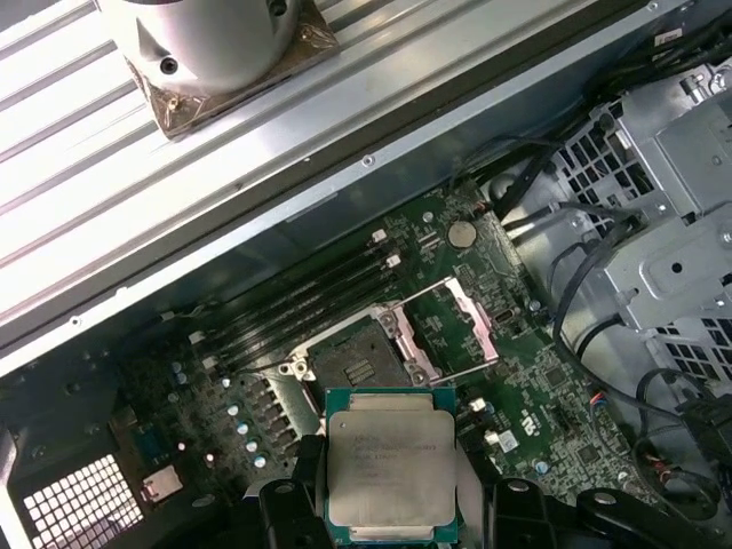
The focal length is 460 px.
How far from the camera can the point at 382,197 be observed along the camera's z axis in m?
0.29

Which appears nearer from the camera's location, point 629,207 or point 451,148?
point 451,148

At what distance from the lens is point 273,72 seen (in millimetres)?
362

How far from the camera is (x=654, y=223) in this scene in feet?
0.87

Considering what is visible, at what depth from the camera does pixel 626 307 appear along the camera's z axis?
0.25 meters

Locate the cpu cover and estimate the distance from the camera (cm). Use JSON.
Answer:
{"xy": [454, 326], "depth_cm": 33.0}

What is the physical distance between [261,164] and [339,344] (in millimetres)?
160

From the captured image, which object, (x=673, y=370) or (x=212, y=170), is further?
(x=212, y=170)

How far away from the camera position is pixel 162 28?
296 millimetres

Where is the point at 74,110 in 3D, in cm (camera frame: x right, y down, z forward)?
(-23.8, -14.0, 37.0)

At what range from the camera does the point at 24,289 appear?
1.180 feet

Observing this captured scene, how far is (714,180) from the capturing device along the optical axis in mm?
252

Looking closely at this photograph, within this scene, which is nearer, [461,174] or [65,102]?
[461,174]

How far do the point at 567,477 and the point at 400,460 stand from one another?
228 mm

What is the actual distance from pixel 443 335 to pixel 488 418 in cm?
6.4

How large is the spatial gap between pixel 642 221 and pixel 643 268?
44mm

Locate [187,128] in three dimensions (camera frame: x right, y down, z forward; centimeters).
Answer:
(-14.2, -12.2, 36.4)

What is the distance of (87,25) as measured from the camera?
1.227ft
